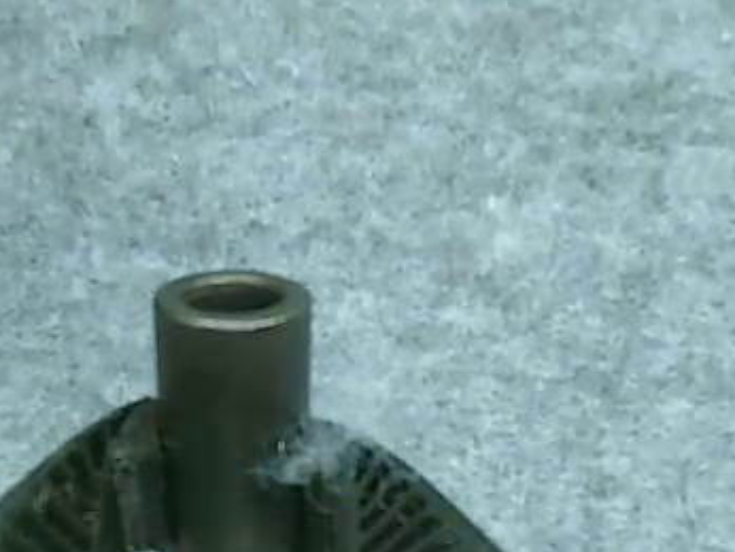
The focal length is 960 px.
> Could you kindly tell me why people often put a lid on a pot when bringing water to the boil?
A lid keeps the heat in, so the water boils sooner.
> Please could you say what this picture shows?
The picture shows a dark, open-topped cylinder between dark ribbed pieces, in front of a pale, speckled surface.
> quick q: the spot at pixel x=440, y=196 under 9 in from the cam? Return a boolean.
true
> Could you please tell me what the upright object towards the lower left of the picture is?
It is a dark, hollow cylinder with an open top and a shiny rim, like a metal tube or sleeve.
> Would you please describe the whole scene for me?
A dark, hollow cylinder with a shiny rim stands upright towards the lower left. Dark, ribbed, curved pieces sit on either side of it at the bottom of the view. Behind them is a plain, pale bluish-grey speckled surface that fills the rest of the picture.
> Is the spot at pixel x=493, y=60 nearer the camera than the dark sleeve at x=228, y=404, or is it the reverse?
the dark sleeve at x=228, y=404
